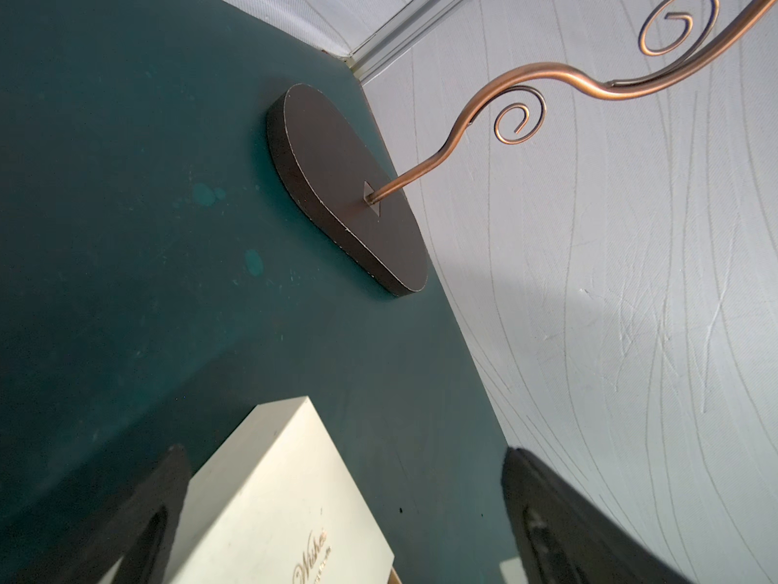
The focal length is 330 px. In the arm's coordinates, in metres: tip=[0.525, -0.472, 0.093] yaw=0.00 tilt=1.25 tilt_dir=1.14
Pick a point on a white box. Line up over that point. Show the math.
White box: pixel (275, 518)
Going straight down, the gripper lands at: (272, 476)
Offset right in the picture ≈ 0.002 m
Offset up in the picture ≈ -0.011 m
Picture right, in the arm's axes = (cos(yaw), sin(yaw)) = (cos(0.00), sin(0.00)) = (1.000, 0.000)
Picture up, in the arm's axes = (-sin(yaw), cos(yaw)) = (0.000, 1.000)
Move = offset right × picture right + offset up × picture up = 0.002 × (1.000, 0.000) + (-0.011) × (0.000, 1.000) = (0.002, -0.011) m
New position = tip + move = (0.525, -0.472) + (0.002, -0.011) = (0.527, -0.483) m
Length of the move = √(0.002² + (-0.011)²) = 0.011 m
Lined up before the move (within 0.02 m)? 0.011 < 0.02, so yes
